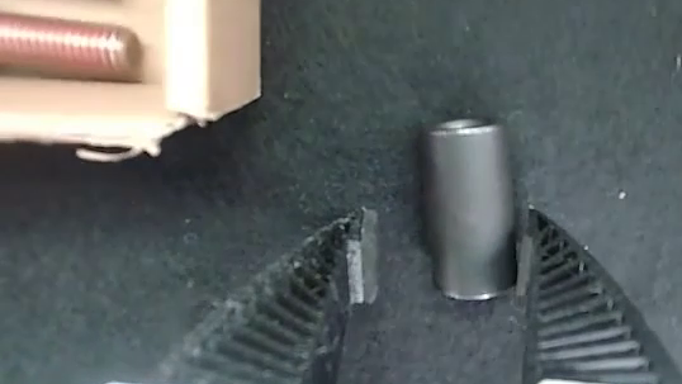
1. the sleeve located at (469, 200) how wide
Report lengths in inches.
0.8 in
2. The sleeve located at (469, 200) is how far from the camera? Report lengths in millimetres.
131 mm
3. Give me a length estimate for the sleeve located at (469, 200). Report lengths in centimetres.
4.2 cm
